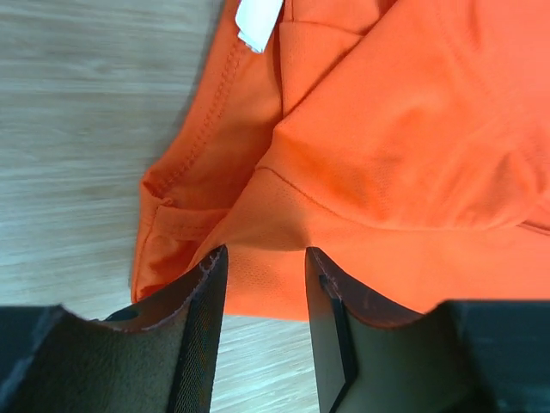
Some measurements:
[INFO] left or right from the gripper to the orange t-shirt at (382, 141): Right.
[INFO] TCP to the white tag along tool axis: 5.0 centimetres.
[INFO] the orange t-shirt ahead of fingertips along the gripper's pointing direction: 5.0 centimetres.
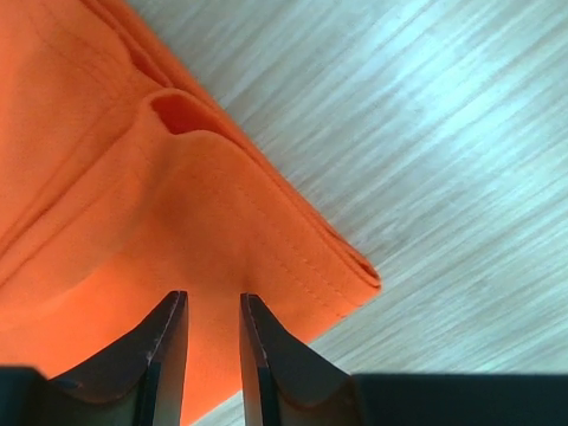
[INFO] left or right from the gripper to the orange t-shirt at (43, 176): Left.
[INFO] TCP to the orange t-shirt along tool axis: 3.4 centimetres.
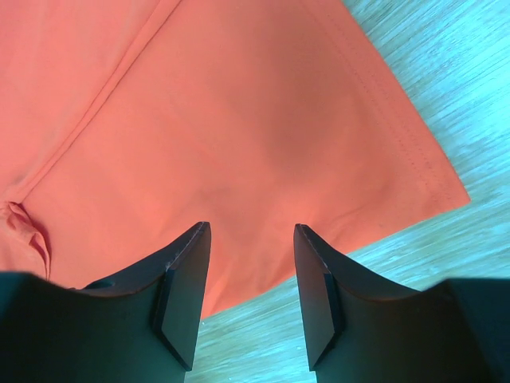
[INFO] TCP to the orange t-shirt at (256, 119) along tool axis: 9.6 centimetres.
